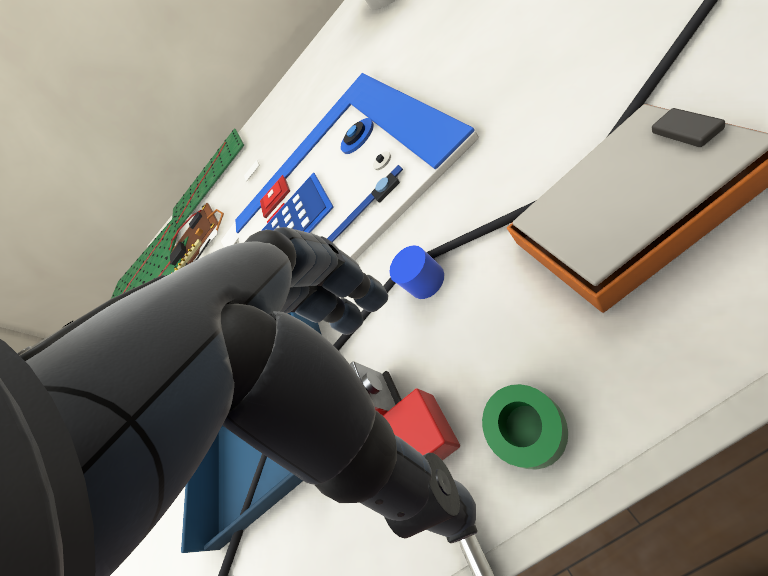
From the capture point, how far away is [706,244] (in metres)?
0.226

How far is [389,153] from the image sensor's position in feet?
1.654

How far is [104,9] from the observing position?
1.124m

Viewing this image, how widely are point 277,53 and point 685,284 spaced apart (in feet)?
5.245

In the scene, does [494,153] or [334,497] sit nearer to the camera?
[334,497]

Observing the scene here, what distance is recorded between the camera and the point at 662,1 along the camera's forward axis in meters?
0.336

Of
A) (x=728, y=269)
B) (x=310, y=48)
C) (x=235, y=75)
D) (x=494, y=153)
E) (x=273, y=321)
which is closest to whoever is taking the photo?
(x=273, y=321)

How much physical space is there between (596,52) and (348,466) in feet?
1.540

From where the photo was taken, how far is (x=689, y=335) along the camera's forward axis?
211 mm

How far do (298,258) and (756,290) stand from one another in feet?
0.868

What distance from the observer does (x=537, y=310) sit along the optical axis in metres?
0.278

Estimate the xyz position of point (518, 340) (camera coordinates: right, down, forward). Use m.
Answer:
(0.110, 0.043, 0.276)

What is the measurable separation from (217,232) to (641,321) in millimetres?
930

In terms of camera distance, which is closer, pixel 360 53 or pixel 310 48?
pixel 360 53

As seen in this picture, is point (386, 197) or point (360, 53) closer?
point (386, 197)

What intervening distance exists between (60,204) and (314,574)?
1801 millimetres

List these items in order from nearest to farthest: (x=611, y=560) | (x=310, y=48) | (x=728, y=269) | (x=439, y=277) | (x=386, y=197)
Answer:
1. (x=728, y=269)
2. (x=439, y=277)
3. (x=386, y=197)
4. (x=611, y=560)
5. (x=310, y=48)

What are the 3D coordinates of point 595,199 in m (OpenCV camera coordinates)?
(0.157, -0.066, 0.252)

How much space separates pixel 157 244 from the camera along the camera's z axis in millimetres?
1259

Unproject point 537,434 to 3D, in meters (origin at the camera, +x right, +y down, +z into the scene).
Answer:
(0.108, 0.103, 0.239)

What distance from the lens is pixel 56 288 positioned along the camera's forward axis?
160.4 cm

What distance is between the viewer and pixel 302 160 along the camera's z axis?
725mm

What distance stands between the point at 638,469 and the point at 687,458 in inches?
0.98
